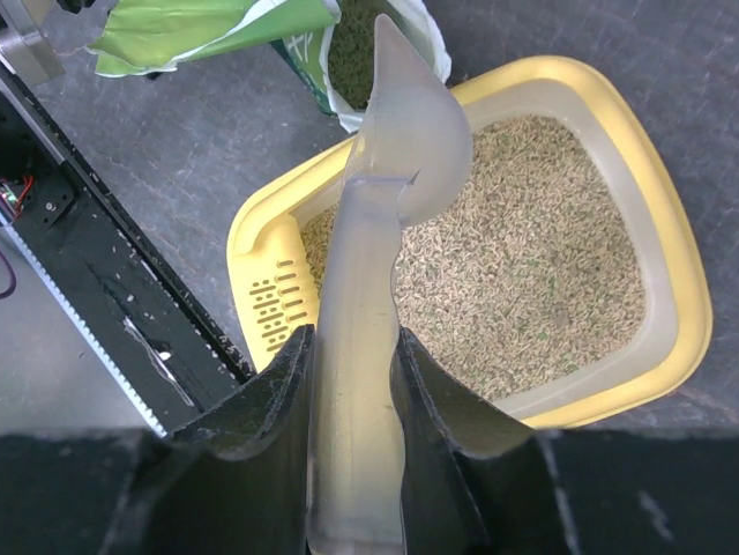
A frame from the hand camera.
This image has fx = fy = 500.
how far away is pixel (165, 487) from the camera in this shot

About 4.0 cm.

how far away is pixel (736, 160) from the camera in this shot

About 42.8 cm.

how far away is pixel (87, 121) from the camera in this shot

About 60.3 cm.

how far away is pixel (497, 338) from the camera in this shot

About 46.5 cm.

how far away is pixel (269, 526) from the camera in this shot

About 6.6 cm.

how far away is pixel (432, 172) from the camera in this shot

About 16.1 cm.

